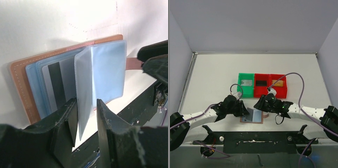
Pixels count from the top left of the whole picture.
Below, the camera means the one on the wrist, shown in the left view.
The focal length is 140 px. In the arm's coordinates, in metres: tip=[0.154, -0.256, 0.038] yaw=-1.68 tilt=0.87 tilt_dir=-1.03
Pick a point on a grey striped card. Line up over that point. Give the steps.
Grey striped card: at (60, 82)
Where the gripper would land: (80, 96)
Error right in the image ~ -0.018 m
Error up in the image ~ 0.019 m
Image right, in the arm's axes = (cos(yaw), sin(yaw)) = (cos(-1.68), sin(-1.68)) = (-0.109, -0.994)
Image up, in the arm's axes = (-sin(yaw), cos(yaw)) = (0.994, -0.109)
Move = error right * image right + error up * image up = -0.018 * (-0.109, -0.994) + 0.019 * (0.994, -0.109) = (0.021, 0.016) m
Goal = tip + move = (0.154, -0.256) + (0.021, 0.016) = (0.175, -0.240) m
Length of the move = sqrt(0.021**2 + 0.016**2) = 0.026 m
Lined up before moving (within 0.02 m)? 0.026 >= 0.02, so no
